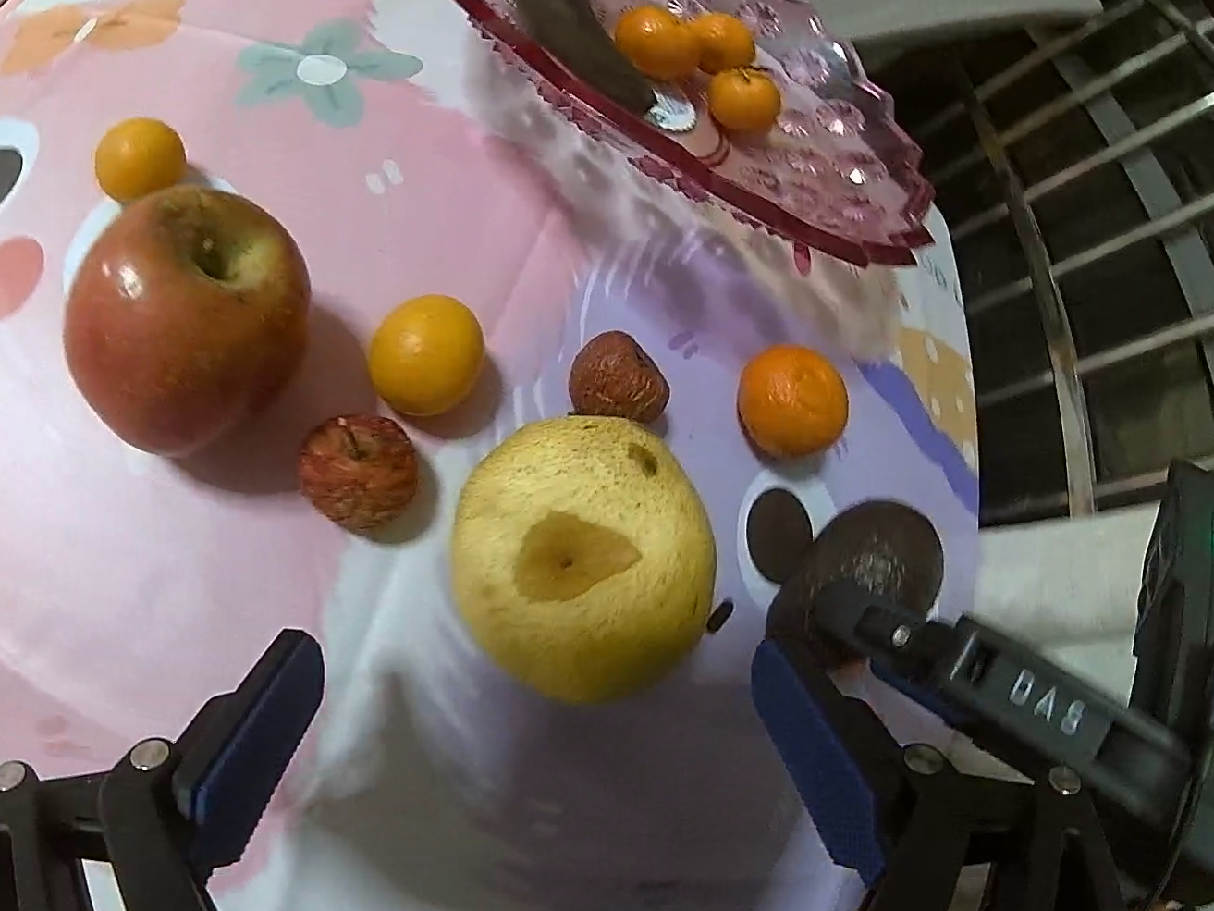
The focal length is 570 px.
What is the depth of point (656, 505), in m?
0.123
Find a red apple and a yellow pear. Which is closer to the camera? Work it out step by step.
Red apple: pixel (189, 319), depth ≈ 9.6 cm
Yellow pear: pixel (586, 560), depth ≈ 12.6 cm
Compare the depths: 9.6 < 12.6
Answer: red apple
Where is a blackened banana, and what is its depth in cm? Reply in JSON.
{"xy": [563, 5], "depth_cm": 18.2}
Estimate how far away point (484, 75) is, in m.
0.203
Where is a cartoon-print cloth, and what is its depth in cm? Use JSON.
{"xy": [73, 550], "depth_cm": 12.1}
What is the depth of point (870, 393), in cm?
25.4
